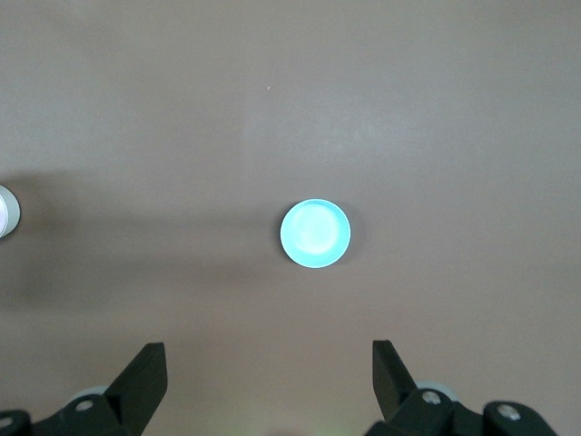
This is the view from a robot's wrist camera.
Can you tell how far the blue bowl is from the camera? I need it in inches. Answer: 24.8
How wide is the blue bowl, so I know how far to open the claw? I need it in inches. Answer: 4.7
